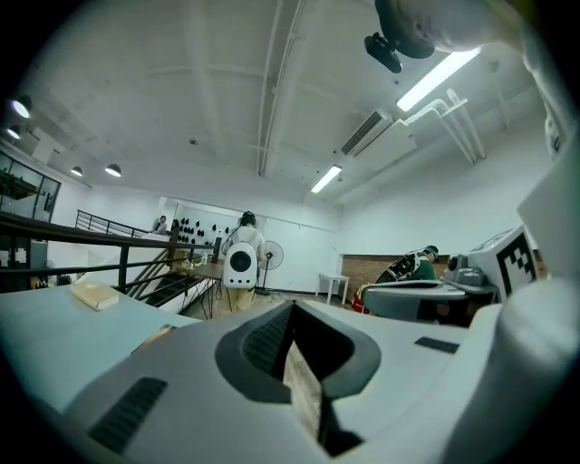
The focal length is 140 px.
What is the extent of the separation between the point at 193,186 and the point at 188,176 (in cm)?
37.4

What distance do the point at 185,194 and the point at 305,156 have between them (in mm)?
3450

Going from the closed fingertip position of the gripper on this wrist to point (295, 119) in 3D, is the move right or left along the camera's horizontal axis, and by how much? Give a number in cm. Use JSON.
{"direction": "right", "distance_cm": 10.4}

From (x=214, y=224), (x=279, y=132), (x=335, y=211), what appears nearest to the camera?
(x=279, y=132)

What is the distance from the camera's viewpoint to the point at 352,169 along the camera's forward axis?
2.74 metres

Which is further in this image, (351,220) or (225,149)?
(351,220)

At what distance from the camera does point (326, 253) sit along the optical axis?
4.12 metres

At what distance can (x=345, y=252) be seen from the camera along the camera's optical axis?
3819mm

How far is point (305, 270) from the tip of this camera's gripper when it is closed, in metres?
3.97

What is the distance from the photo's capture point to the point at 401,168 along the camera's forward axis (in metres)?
2.10

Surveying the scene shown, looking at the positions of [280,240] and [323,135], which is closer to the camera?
[323,135]

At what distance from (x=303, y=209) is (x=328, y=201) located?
983mm

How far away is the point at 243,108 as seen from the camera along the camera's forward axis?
1.93 meters

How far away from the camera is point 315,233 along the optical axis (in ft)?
13.58

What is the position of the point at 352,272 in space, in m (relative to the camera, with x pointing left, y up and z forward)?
(-1.729, -1.122, 3.499)

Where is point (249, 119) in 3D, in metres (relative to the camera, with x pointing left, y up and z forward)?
(0.783, 2.220, 2.174)

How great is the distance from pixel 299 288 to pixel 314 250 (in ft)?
3.99

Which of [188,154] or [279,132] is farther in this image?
[188,154]

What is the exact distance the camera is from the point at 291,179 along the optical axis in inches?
158.23

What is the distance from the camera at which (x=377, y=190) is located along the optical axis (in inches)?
117.05

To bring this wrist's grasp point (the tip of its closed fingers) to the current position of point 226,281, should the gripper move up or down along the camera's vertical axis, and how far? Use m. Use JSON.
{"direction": "down", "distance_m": 0.370}

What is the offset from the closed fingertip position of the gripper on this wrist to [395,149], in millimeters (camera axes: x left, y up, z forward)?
(-1560, 1268, 1426)

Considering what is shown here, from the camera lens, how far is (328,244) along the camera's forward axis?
164.94 inches

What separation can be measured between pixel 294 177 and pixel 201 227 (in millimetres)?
4183

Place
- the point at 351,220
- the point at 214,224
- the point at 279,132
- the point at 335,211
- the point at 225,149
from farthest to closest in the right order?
the point at 214,224 → the point at 335,211 → the point at 351,220 → the point at 225,149 → the point at 279,132

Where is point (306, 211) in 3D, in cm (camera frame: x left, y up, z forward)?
(-52.9, 62.6, 414.0)

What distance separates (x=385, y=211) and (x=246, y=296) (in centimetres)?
313.5
